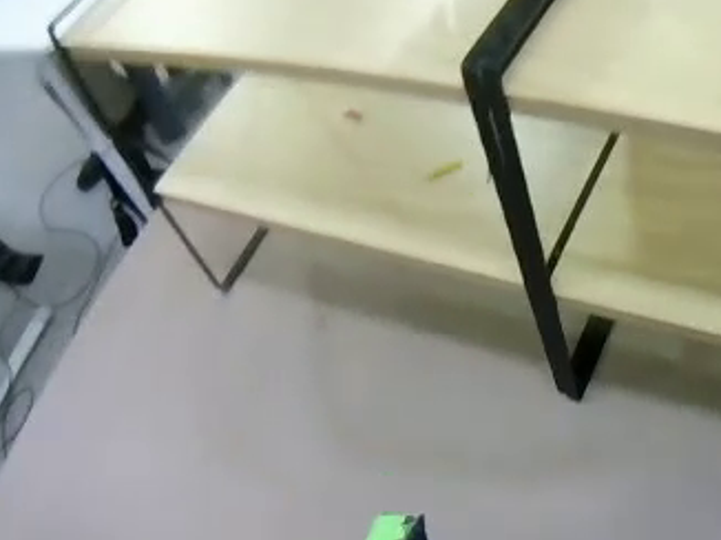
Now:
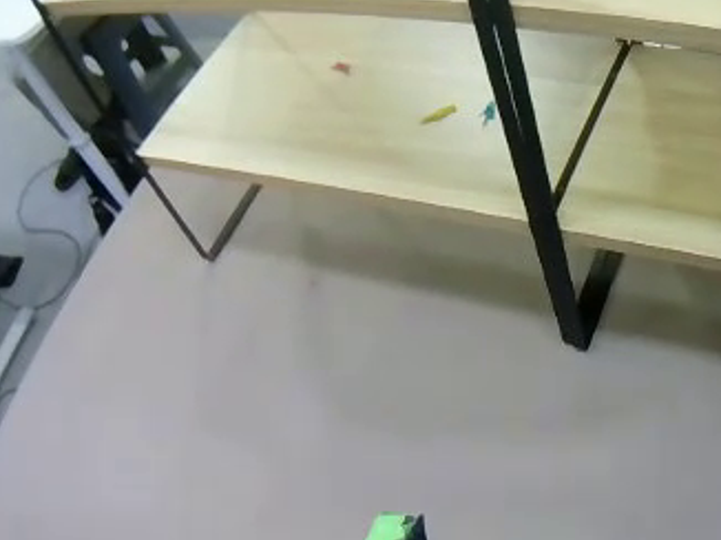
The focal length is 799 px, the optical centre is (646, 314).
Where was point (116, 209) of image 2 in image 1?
[137, 215]
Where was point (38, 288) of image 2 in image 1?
[57, 287]
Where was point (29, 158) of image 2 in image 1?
[52, 158]
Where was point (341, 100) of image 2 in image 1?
[351, 149]
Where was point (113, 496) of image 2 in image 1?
[122, 515]
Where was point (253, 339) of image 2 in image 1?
[261, 371]
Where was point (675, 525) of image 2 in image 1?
out of view
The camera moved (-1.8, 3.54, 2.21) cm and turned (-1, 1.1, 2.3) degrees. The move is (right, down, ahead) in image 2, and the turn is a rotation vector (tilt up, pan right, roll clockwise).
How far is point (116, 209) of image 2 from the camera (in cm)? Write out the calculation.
In image 1: (137, 215)
Lens distortion: too large to triangulate
Depth by eye: about 182.1 cm
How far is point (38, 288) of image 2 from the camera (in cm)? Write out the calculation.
In image 1: (57, 287)
Lens distortion: too large to triangulate
Depth by eye: about 182.1 cm
